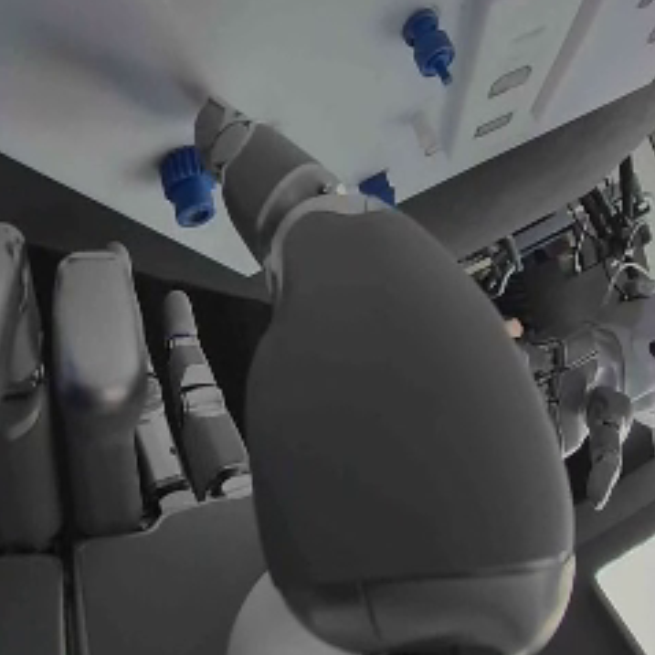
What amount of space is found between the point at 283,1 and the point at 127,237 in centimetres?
12.6

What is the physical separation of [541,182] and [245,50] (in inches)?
17.50

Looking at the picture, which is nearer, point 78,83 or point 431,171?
point 78,83

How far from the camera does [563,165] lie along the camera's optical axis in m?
0.384

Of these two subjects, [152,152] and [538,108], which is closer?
[152,152]

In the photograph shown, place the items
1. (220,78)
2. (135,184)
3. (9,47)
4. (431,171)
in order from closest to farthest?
(9,47)
(220,78)
(135,184)
(431,171)

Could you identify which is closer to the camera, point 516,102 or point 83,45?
point 83,45

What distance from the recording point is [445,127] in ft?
0.612

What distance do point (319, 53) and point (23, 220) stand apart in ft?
0.427

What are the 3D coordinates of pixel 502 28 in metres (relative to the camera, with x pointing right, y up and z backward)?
(0.071, 0.087, -0.114)

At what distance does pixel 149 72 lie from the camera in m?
0.085

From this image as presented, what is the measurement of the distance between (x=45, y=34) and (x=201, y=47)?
0.043 m

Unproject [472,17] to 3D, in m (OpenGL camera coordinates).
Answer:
(0.058, 0.089, -0.113)

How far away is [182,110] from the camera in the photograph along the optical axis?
0.104 m

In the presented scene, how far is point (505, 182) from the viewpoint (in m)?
0.357

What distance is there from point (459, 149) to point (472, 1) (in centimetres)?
10.0

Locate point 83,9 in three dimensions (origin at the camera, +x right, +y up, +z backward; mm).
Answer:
(-54, 59, -58)

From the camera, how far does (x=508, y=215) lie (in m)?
0.500

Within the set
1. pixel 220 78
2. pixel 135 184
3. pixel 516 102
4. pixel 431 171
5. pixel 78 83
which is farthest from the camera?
pixel 431 171

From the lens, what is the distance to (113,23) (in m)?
0.066

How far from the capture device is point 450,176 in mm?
265

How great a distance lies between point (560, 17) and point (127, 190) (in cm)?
19.0

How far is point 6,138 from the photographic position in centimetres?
7.4
